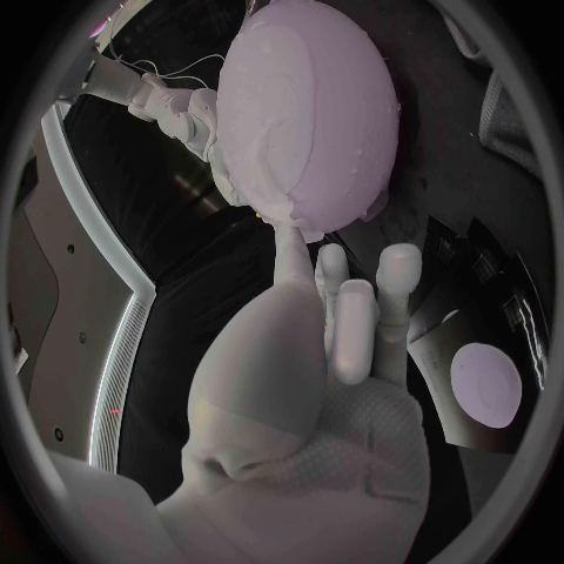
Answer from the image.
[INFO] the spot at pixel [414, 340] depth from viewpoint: 18.3 cm
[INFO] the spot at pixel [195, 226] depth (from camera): 113.5 cm
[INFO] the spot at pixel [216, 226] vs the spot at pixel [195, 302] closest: the spot at pixel [195, 302]
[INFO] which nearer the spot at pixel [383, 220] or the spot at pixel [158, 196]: the spot at pixel [383, 220]
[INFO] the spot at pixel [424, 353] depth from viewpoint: 16.2 cm
